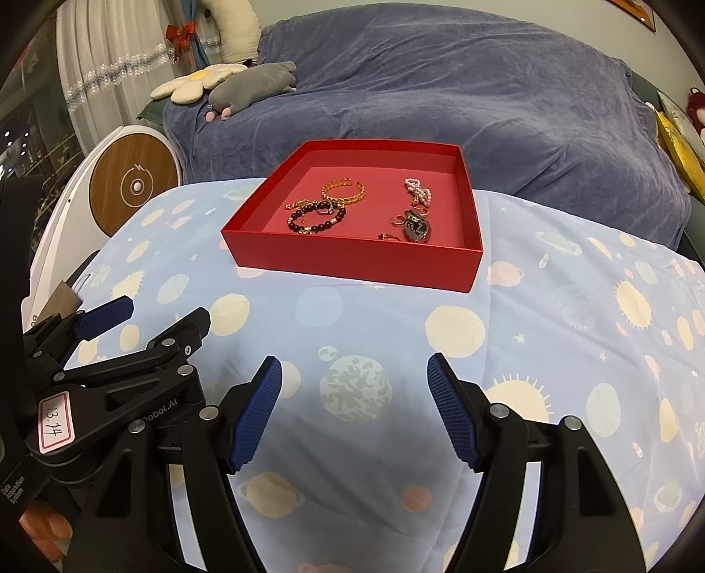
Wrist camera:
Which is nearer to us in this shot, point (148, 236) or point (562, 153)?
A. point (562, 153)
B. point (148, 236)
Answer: B
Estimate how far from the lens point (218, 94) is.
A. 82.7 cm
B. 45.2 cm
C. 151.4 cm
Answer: A
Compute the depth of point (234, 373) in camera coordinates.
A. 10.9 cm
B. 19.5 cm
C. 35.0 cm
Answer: B
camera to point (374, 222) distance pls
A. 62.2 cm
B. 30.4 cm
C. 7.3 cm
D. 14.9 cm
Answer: B
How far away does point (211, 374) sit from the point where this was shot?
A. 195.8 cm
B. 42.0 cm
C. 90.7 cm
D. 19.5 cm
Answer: D
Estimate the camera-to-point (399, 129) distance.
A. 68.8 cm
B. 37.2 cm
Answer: A
